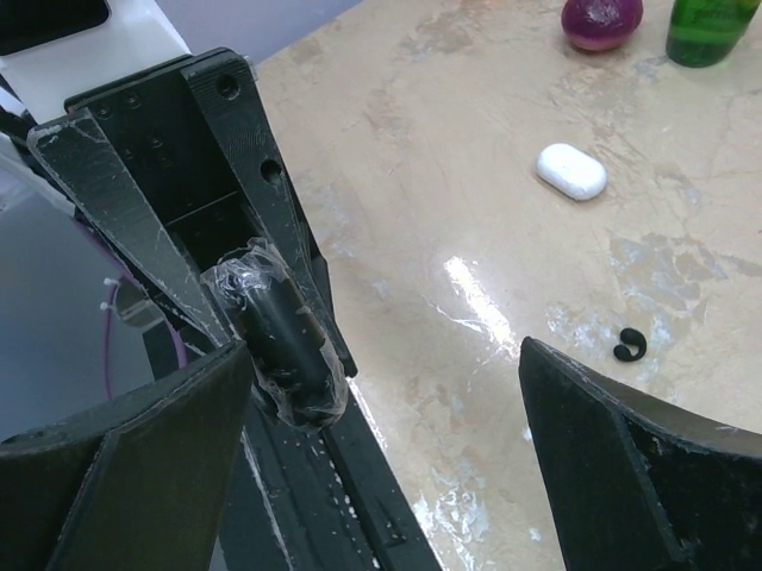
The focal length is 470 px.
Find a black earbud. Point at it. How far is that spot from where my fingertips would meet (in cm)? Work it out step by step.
Where the fingertips would meet: at (386, 349), depth ~ 14.9 cm
Black earbud: at (631, 336), depth ~ 36.2 cm
Forward = object depth - fingertip depth = 36.2 - 14.9 = 21.3 cm
Right of the fingertips ~ 18.9 cm
Down from the fingertips ~ 1.6 cm
Distance = sqrt(forward**2 + right**2 + down**2) = sqrt(21.3**2 + 18.9**2 + 1.6**2) = 28.5 cm
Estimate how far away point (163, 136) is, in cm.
17.0
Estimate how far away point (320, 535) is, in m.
0.36
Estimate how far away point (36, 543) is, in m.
0.06
